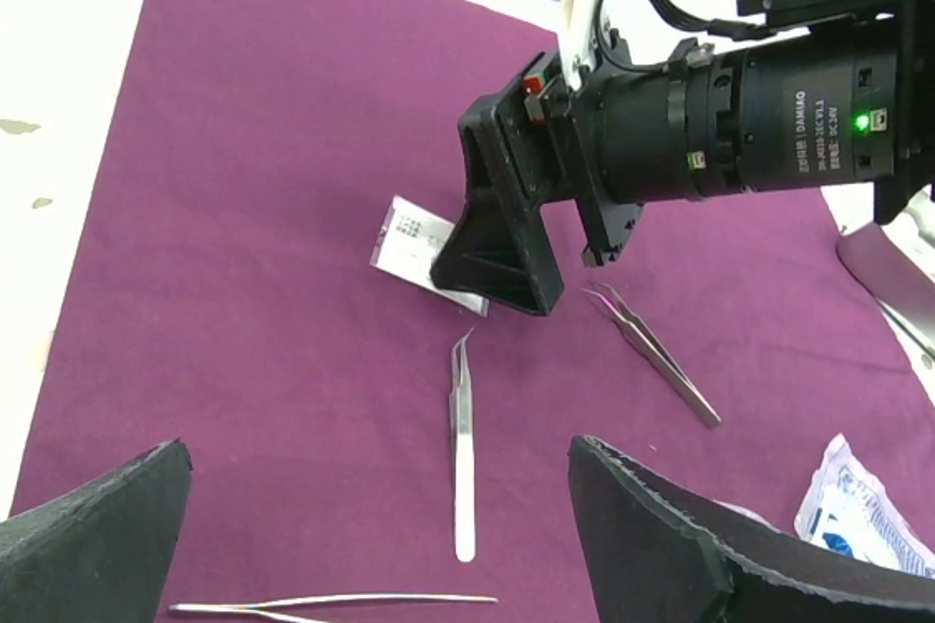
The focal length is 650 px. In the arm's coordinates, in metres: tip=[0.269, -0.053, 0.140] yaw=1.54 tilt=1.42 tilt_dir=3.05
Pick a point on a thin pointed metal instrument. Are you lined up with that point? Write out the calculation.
Thin pointed metal instrument: pixel (266, 610)
Spot straight below the gripper: (265, 573)
Error right in the picture ≈ 0.002 m
Error up in the picture ≈ -0.013 m
Picture right, in the arm's axes = (cos(yaw), sin(yaw)) = (cos(1.54), sin(1.54)) = (0.031, 1.000)
Picture up, in the arm's axes = (-sin(yaw), cos(yaw)) = (-1.000, 0.031)
Move = error right × picture right + error up × picture up = 0.002 × (0.031, 1.000) + (-0.013) × (-1.000, 0.031) = (0.013, 0.002) m
Goal = tip + move = (0.269, -0.053) + (0.013, 0.002) = (0.282, -0.051) m
Distance to move = √(0.013² + 0.002²) = 0.013 m
Lined up (within 0.02 m)? 0.013 < 0.02, so yes
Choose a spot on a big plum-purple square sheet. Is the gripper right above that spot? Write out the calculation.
Big plum-purple square sheet: pixel (302, 78)
Spot straight below the gripper: (265, 573)
Error right in the picture ≈ -0.013 m (measured parallel to the ground, though from here the point appears right of the landing spot)
Error up in the picture ≈ 0.299 m
Picture right, in the arm's axes = (cos(yaw), sin(yaw)) = (cos(1.54), sin(1.54)) = (0.031, 1.000)
Picture up, in the arm's axes = (-sin(yaw), cos(yaw)) = (-1.000, 0.031)
Move = error right × picture right + error up × picture up = -0.013 × (0.031, 1.000) + 0.299 × (-1.000, 0.031) = (-0.299, -0.004) m
Goal = tip + move = (0.269, -0.053) + (-0.299, -0.004) = (-0.030, -0.057) m
Distance to move = √((-0.299)² + (-0.004)²) = 0.299 m
Lined up (within 0.02 m)? 0.299 ≥ 0.02, so no
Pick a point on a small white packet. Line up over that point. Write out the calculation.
Small white packet: pixel (413, 236)
Spot straight below the gripper: (265, 573)
Error right in the picture ≈ 0.060 m
Error up in the picture ≈ 0.190 m
Picture right, in the arm's axes = (cos(yaw), sin(yaw)) = (cos(1.54), sin(1.54)) = (0.031, 1.000)
Picture up, in the arm's axes = (-sin(yaw), cos(yaw)) = (-1.000, 0.031)
Move = error right × picture right + error up × picture up = 0.060 × (0.031, 1.000) + 0.190 × (-1.000, 0.031) = (-0.188, 0.066) m
Goal = tip + move = (0.269, -0.053) + (-0.188, 0.066) = (0.081, 0.013) m
Distance to move = √((-0.188)² + 0.066²) = 0.199 m
Lined up before moving (within 0.02 m)? 0.199 ≥ 0.02, so no
